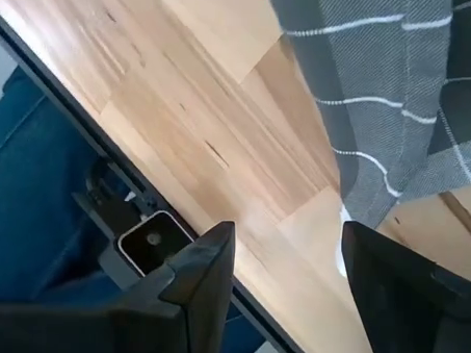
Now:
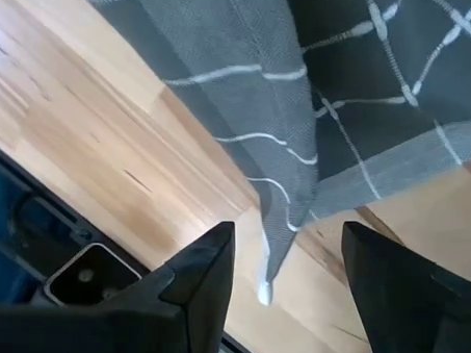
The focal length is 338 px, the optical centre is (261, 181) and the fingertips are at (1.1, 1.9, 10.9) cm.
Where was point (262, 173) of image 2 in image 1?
[355, 145]
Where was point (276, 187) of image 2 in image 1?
[366, 162]
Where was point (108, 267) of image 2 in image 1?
[172, 234]
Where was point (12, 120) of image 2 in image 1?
[106, 84]
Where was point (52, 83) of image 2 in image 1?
[151, 50]
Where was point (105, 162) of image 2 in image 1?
[186, 132]
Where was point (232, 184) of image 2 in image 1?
[311, 161]
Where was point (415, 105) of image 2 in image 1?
out of view
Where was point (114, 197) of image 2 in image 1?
[189, 167]
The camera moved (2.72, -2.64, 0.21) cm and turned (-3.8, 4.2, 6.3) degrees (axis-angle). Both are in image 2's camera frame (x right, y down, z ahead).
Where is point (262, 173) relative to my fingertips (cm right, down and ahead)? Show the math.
In image 1: (355, 145)
Lens distortion: small
With the camera's turn undone = (355, 145) rotated by (3.8, -4.2, -6.3) degrees = (324, 114)
Parallax in x = 324 - 262 = 62 px
Pixels from centre = 324 - 261 = 63 px
Depth = (focal length * move right - pixels from centre * move ahead) / parallax = (338 * 2.72 - 63 * 0.21) / 62 = (919.36 - 13.23) / 62 = 906.13 / 62 = 14.6 cm
Right of the camera = (x - centre x) * depth / focal length = (262 - 261) * 14.6 / 338 = 0.0 cm
Down from the camera = (y - centre y) * depth / focal length = (173 - 181) * 14.6 / 338 = -0.3 cm
From the fingertips = (right, down, depth) - fingertips = (0.0, -0.3, 14.6) - (1.1, 1.9, 10.9) = (-1.1, -2.2, 3.7) cm
Between the fingers? no
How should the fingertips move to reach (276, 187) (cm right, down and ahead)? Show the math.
In image 1: (366, 162)
Lens distortion: small
With the camera's turn undone = (366, 162) rotated by (3.8, -4.2, -6.3) degrees = (336, 130)
Parallax in x = 336 - 276 = 60 px
Pixels from centre = 336 - 261 = 75 px
Depth = (focal length * move right - pixels from centre * move ahead) / parallax = (338 * 2.72 - 75 * 0.21) / 60 = (919.36 - 15.75) / 60 = 903.61 / 60 = 15.1 cm
Right of the camera = (x - centre x) * depth / focal length = (276 - 261) * 15.1 / 338 = 0.7 cm
Down from the camera = (y - centre y) * depth / focal length = (187 - 181) * 15.1 / 338 = 0.3 cm
From the fingertips = (right, down, depth) - fingertips = (0.7, 0.3, 15.1) - (1.1, 1.9, 10.9) = (-0.4, -1.6, 4.2) cm
Between the fingers? no
